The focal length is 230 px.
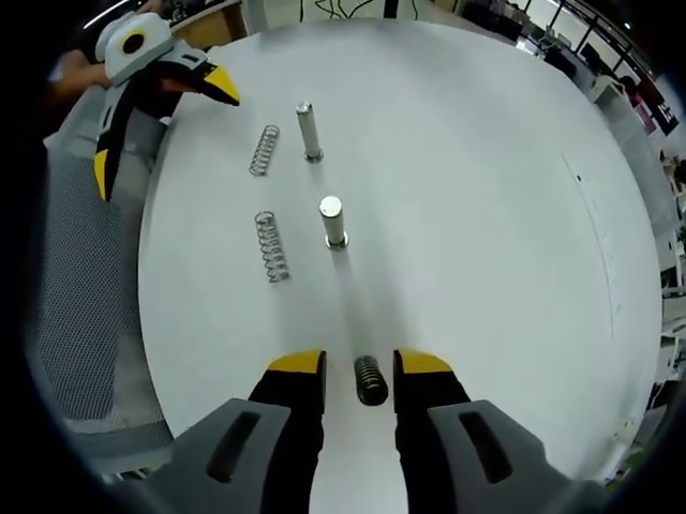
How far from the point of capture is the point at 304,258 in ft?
0.526

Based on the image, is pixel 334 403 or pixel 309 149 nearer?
pixel 334 403

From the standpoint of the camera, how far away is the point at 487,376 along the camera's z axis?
0.447 ft

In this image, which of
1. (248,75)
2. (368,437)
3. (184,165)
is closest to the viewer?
(368,437)

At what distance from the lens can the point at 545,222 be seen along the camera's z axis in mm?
172

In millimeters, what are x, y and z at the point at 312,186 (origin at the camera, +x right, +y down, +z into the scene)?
(-31, -54, 175)

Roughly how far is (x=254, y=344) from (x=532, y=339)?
0.751 feet

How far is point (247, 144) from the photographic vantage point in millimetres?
190

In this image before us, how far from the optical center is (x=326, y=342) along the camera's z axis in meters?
0.145

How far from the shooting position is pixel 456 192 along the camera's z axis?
176 millimetres

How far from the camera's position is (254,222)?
0.550 feet

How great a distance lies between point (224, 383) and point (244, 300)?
7.1 cm

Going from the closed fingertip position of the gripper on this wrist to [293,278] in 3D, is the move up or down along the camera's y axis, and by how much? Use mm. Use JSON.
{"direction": "up", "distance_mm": 44}

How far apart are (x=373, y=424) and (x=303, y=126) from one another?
220 mm

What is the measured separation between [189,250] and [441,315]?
0.211 meters

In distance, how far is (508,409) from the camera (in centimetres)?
12.6

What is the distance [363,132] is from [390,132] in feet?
0.084

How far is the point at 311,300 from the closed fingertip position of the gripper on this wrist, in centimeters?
5.1

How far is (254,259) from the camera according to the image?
0.160 metres

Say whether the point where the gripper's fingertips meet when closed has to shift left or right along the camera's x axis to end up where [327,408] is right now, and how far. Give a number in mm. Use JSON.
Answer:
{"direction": "left", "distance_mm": 20}

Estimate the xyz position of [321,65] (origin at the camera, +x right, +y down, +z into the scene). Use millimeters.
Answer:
(-41, -255, 228)

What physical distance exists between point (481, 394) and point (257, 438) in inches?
6.58

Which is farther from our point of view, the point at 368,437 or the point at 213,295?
the point at 213,295

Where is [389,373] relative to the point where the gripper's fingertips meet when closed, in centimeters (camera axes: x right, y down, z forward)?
(2.3, 2.0, 1.4)

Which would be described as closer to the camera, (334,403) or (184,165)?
(334,403)

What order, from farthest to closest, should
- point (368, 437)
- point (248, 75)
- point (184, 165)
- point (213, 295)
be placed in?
point (248, 75) → point (184, 165) → point (213, 295) → point (368, 437)

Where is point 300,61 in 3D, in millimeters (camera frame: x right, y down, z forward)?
(-72, -277, 233)
